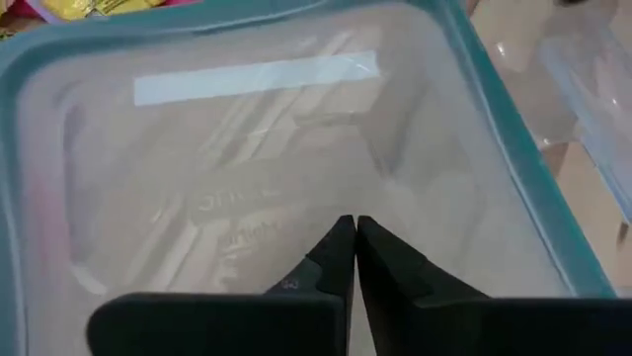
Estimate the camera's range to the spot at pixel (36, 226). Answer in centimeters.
The spot at pixel (36, 226) sits about 13.2 centimeters away.
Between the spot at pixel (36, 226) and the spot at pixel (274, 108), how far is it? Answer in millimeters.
Approximately 113 millimeters.
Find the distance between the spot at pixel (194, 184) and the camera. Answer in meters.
Around 0.139 meters.
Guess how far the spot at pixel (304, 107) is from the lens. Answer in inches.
The spot at pixel (304, 107) sits about 6.0 inches away.
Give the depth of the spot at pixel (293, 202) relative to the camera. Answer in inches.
I'd estimate 5.5 inches.
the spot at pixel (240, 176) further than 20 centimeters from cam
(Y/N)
N.
